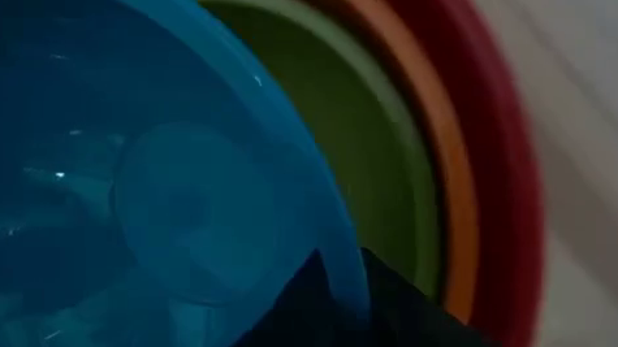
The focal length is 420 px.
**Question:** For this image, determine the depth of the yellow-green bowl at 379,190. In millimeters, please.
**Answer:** From the viewpoint of this photo, the yellow-green bowl at 379,190 is 161 mm away.

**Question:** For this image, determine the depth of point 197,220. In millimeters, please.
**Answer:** From the viewpoint of this photo, point 197,220 is 137 mm away.

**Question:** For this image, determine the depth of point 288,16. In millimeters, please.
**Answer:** From the viewpoint of this photo, point 288,16 is 155 mm away.

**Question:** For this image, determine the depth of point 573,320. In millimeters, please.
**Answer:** From the viewpoint of this photo, point 573,320 is 209 mm away.

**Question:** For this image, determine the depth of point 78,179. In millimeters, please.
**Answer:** From the viewpoint of this photo, point 78,179 is 146 mm away.

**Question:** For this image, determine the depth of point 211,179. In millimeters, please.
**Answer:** From the viewpoint of this photo, point 211,179 is 133 mm away.

